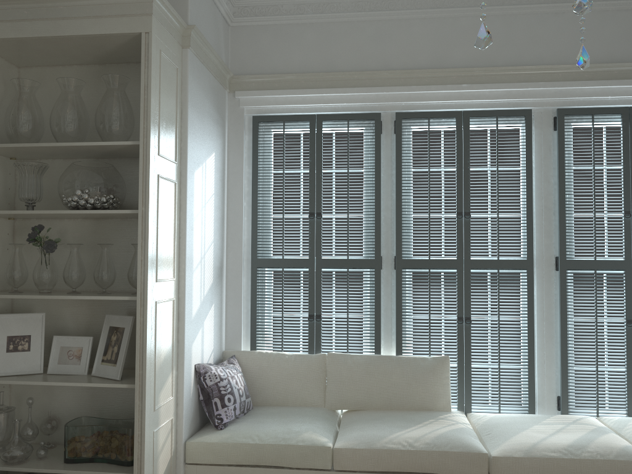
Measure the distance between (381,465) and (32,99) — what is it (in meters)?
2.59

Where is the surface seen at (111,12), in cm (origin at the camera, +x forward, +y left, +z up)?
(258, 96, 106)

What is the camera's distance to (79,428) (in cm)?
266

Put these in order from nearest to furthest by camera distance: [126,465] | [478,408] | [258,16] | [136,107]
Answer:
1. [126,465]
2. [136,107]
3. [478,408]
4. [258,16]

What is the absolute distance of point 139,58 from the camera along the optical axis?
2.91 meters

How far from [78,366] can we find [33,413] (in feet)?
1.54

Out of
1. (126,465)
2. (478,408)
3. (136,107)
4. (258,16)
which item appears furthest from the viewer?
(258,16)

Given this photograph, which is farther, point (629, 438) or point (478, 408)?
point (478, 408)

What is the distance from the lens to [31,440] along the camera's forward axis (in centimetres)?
282

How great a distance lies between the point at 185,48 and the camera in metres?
2.95

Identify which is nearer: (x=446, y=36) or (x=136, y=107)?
(x=136, y=107)

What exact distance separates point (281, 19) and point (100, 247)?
78.0 inches

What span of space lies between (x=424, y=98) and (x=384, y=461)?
2233 mm

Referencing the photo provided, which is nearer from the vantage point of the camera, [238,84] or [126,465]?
[126,465]

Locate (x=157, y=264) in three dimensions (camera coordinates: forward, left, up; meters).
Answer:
(2.61, 0.75, -0.13)

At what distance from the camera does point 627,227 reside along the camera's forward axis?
340 cm

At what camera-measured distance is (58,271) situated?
112 inches

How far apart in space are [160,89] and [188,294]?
1.07 meters

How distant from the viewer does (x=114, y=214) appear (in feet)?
8.72

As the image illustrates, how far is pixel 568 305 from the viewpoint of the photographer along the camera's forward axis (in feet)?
11.2

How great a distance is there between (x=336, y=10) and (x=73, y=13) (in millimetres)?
1726

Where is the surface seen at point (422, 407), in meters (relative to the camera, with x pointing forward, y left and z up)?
(3.35, -0.65, -1.04)

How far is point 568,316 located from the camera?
11.3 ft
